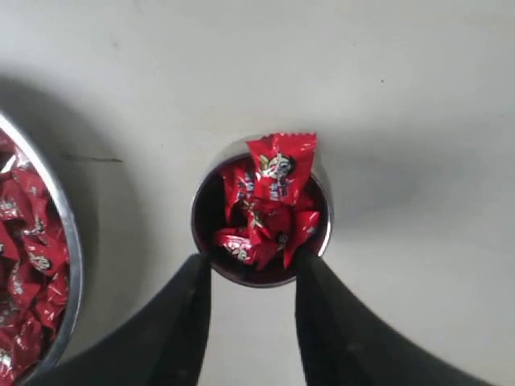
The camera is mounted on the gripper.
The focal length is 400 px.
range to the steel bowl near 20,138 from gripper tips (centimeters) = 18.1
range to the small steel cup near 208,215 from gripper tips (centimeters) = 7.8
range to the red candy near 283,157 from gripper tips (centimeters) = 6.1
